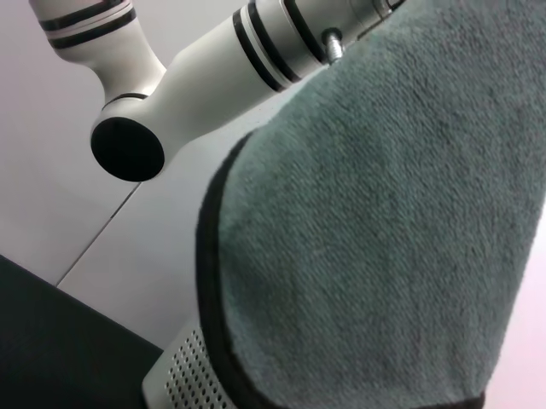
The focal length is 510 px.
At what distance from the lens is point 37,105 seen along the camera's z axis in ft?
2.010

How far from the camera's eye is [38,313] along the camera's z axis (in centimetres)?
57.4

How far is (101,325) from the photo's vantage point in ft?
2.156

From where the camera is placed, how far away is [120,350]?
63.1 centimetres

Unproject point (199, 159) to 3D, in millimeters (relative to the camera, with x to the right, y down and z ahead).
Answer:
(-107, -62, 694)

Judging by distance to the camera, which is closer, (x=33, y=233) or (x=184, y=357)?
(x=184, y=357)

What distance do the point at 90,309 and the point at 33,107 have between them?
0.864 feet

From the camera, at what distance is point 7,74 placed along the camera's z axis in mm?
594

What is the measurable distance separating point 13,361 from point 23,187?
0.243 meters

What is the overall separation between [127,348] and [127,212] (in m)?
0.173

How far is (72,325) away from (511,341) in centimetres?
51.9

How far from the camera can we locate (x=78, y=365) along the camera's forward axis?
0.536 metres

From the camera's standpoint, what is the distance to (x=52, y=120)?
0.622m

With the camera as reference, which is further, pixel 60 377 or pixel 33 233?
pixel 33 233

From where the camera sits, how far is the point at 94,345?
0.599m

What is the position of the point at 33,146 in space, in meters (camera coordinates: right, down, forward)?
(-0.293, -0.071, 0.623)

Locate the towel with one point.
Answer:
[375, 230]

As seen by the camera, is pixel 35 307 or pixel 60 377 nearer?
pixel 60 377
